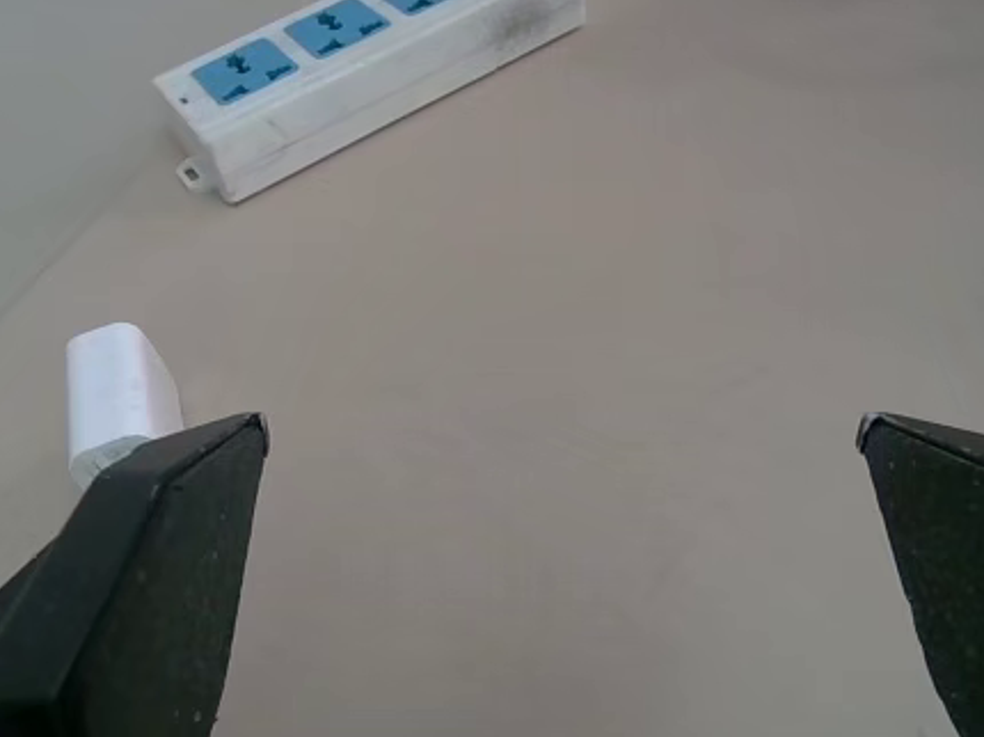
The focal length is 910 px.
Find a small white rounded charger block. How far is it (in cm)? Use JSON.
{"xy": [115, 397], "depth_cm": 24.0}
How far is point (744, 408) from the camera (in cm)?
24.6
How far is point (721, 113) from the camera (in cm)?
33.0
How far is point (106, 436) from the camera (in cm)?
23.0
